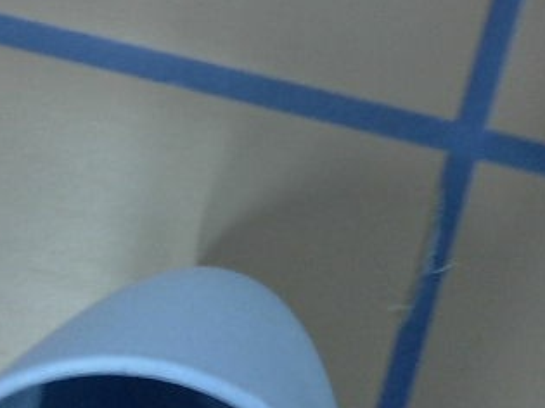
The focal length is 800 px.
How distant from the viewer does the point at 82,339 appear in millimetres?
143

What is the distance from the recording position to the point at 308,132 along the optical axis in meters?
0.257

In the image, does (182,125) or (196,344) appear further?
(182,125)

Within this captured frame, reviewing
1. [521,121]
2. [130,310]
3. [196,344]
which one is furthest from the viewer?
[521,121]

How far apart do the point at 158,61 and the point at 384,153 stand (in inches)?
3.08

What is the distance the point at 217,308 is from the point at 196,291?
1.6 cm

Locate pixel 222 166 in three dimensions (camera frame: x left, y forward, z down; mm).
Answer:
(16, 260, -12)

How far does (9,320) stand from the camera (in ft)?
0.894

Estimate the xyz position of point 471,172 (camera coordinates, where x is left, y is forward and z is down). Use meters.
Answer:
(-0.063, 0.253, -0.010)

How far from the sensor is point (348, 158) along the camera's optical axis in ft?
0.841

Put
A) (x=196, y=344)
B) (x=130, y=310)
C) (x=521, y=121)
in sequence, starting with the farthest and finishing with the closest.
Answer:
1. (x=521, y=121)
2. (x=130, y=310)
3. (x=196, y=344)

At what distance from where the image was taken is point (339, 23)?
0.252 m

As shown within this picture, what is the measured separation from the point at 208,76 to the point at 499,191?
0.099 m

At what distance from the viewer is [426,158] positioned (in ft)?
0.832

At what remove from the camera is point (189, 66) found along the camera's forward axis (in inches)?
10.16

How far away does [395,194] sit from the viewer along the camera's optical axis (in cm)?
25.6

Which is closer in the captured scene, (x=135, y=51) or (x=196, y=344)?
(x=196, y=344)

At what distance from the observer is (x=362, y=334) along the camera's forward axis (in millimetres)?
261

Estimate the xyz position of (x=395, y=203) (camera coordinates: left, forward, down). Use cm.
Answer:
(-3.9, 25.6, 0.0)

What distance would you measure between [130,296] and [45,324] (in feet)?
0.328

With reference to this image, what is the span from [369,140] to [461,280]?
5.4 centimetres

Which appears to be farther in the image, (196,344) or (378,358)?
(378,358)

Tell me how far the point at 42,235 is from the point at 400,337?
0.123m
